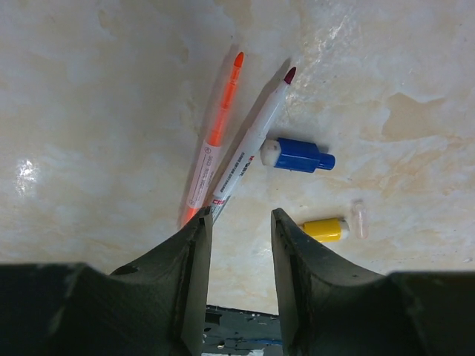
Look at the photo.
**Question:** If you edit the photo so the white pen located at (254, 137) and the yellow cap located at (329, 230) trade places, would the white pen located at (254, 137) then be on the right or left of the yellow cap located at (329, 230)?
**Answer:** Right

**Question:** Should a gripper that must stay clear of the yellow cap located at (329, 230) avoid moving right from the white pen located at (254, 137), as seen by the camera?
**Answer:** Yes

